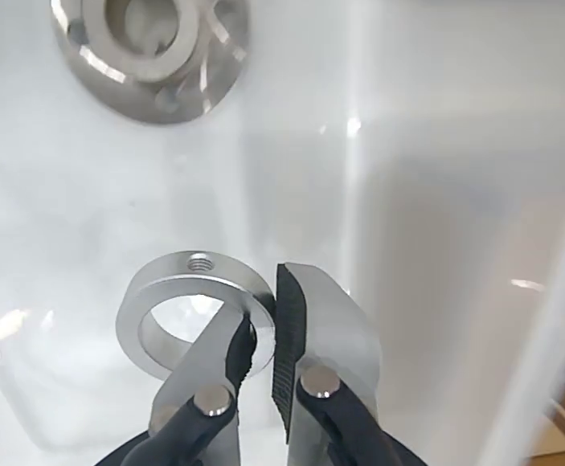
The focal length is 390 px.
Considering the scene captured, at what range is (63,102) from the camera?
0.135 m

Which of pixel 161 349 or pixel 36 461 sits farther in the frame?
pixel 36 461

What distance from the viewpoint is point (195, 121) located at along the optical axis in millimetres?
141

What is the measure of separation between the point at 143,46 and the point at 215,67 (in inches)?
0.93

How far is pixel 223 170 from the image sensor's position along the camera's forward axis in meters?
0.149

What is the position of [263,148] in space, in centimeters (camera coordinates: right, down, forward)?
(-0.8, -3.0, 14.7)

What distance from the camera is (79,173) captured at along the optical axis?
0.475 ft

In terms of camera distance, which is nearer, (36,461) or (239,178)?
(239,178)

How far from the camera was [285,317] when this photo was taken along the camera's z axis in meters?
0.111

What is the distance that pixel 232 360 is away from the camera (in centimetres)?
10.1

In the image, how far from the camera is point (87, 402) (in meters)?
0.187

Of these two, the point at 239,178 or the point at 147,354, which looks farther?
the point at 239,178

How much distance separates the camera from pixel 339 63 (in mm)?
137

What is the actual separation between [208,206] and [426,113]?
0.090 metres

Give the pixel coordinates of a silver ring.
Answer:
(178, 317)

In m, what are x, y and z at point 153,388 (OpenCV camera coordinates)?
(-0.066, 0.080, 0.188)

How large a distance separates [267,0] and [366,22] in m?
0.033

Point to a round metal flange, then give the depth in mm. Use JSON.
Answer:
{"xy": [150, 13], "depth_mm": 126}

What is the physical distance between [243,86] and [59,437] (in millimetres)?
201
